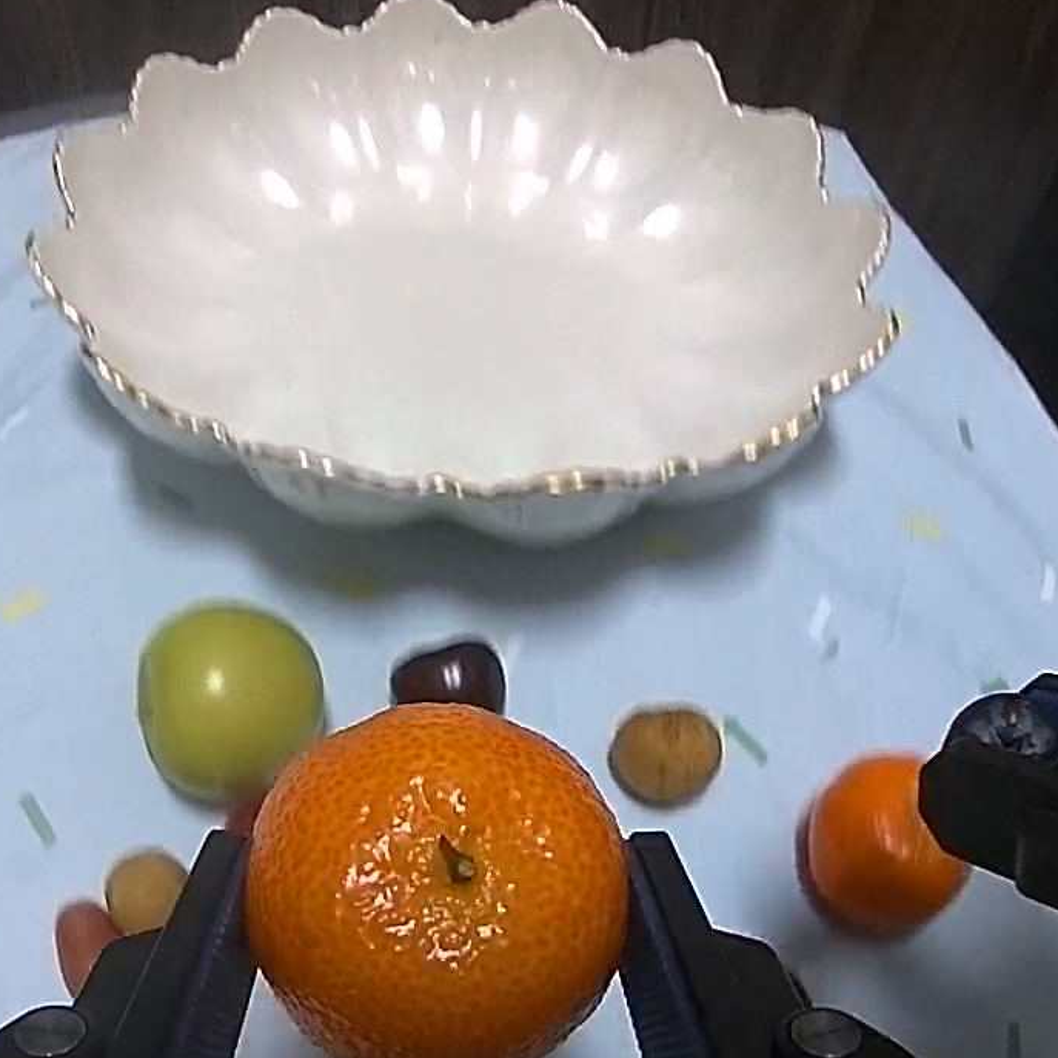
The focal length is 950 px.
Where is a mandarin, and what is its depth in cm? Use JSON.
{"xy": [436, 895], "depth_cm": 9.6}
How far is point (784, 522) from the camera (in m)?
0.30
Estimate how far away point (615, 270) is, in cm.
35.6
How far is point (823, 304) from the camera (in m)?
0.29
